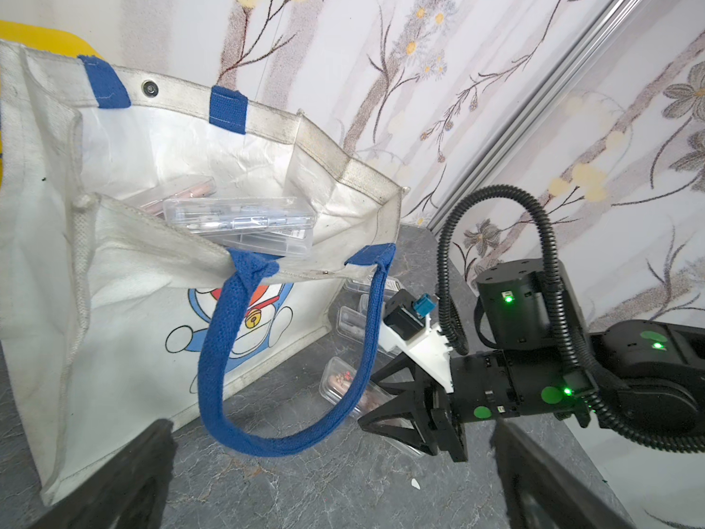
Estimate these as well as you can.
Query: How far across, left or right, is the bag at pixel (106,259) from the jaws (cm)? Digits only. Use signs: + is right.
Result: -10.2
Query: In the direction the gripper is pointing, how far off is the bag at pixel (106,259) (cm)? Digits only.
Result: 6.4
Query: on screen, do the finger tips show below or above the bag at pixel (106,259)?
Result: below
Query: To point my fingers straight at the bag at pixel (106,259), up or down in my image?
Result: up
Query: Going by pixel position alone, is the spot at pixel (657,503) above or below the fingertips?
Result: below
